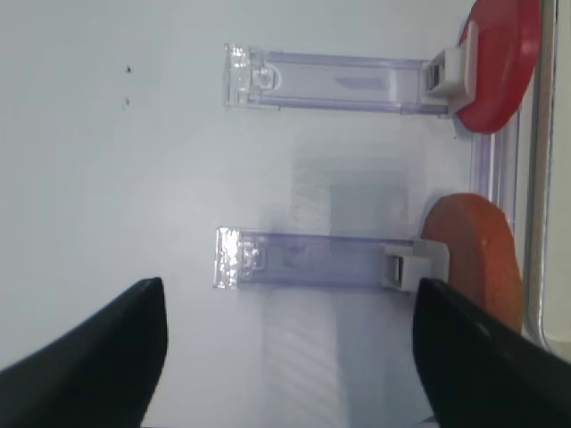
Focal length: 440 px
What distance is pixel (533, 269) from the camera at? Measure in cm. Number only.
28.2
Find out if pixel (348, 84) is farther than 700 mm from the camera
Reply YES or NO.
NO.
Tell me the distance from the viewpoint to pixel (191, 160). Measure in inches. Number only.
11.1
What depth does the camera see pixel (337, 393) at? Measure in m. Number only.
0.281
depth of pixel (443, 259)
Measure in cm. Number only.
22.8
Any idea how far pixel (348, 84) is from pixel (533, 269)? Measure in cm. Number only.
16.8
